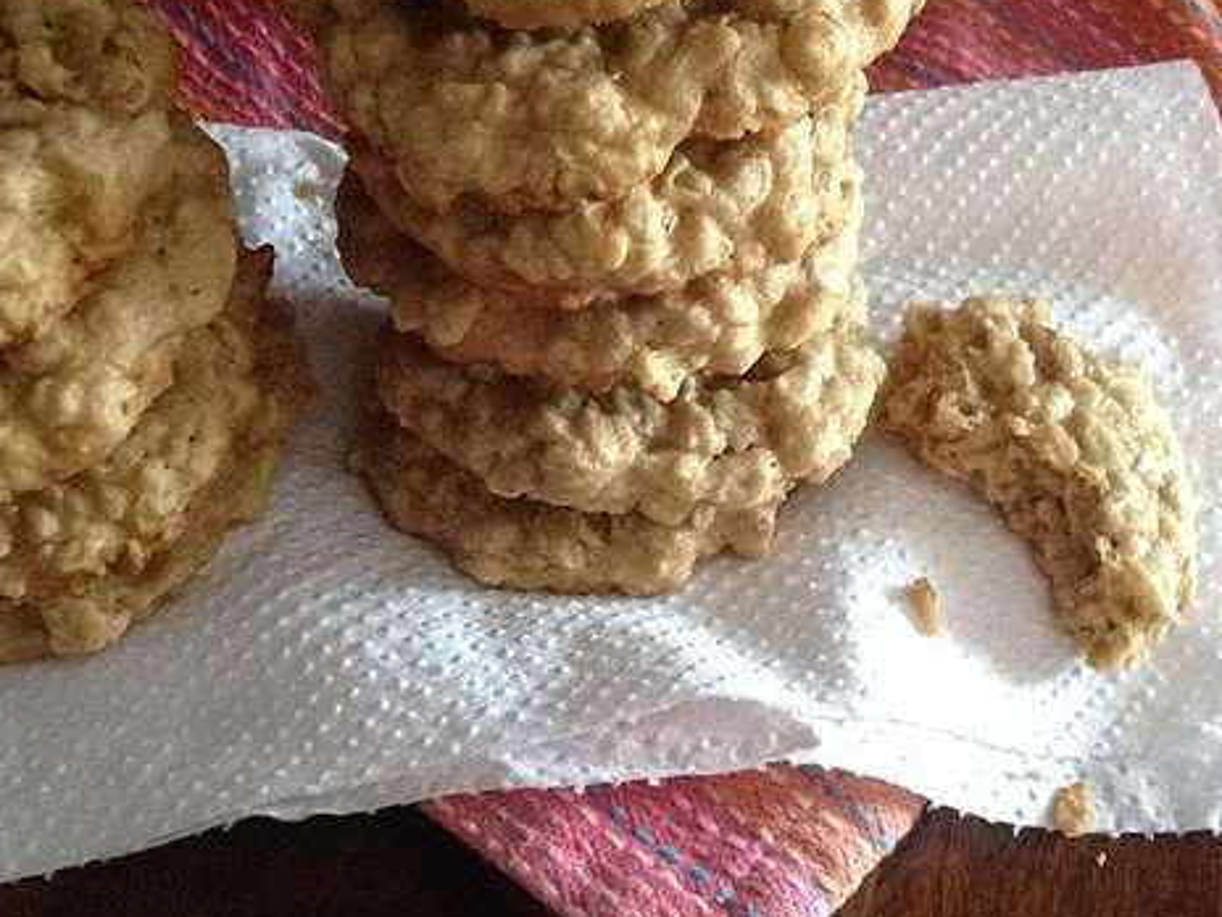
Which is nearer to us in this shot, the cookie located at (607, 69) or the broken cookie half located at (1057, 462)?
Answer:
The cookie.
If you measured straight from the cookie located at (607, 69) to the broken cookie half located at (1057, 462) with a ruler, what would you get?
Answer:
10.8cm.
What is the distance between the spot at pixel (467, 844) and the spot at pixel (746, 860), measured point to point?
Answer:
3.9cm.
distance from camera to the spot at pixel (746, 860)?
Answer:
44.8cm.
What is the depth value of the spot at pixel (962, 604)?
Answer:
47.0cm.
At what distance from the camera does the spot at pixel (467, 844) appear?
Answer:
44.6cm.
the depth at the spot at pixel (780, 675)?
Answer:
44.9cm.
